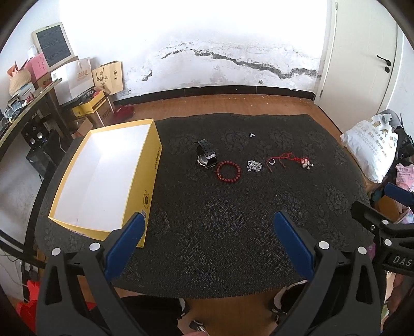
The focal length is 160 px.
(1) What's the as-the-crow-flies distance from the dark patterned mat at <211, 232> to the yellow box at <153, 165>? Measure in cm. Just the number.
Solution: 21.4
(2) How far back from the lens is the black watch at <205, 156>? Measure in cm. Just the number.
Solution: 37.9
(3) What distance separates the yellow box at <153, 165> from the camera? Measure in cm. Just the number.
Solution: 38.1
(4) From the viewpoint of this shot, is point <293, 75> under 100 cm away? Reply YES or NO.
Solution: NO.
(5) how far is the black watch at <205, 156> from point <168, 296> in real life
Measure in cm. Just the number.
Solution: 32.3
(6) Guess how far point <246, 167> is from the lens. Measure in cm. Just the number.
Solution: 41.4
